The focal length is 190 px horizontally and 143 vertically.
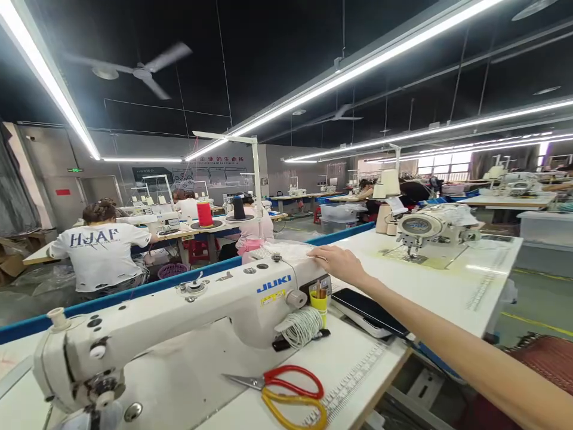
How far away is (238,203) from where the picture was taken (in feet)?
2.11

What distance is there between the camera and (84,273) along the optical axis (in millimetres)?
731

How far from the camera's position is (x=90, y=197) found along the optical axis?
15.337 feet

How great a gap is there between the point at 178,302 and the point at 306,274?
0.29 metres

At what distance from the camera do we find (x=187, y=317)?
270 millimetres

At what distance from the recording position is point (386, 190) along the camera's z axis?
137.6 centimetres

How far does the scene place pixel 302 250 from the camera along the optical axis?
1.691ft

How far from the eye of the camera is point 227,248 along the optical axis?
186.9 cm

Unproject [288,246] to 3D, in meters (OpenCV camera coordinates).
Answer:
(-0.001, 0.114, 0.526)

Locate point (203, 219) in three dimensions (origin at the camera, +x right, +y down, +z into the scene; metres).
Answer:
(-0.269, 0.020, 0.559)

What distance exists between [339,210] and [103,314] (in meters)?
3.71

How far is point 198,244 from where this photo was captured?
258.4 cm

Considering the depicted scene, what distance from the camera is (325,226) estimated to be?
4060 millimetres

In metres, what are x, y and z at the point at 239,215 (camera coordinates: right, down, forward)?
(-0.172, 0.003, 0.659)
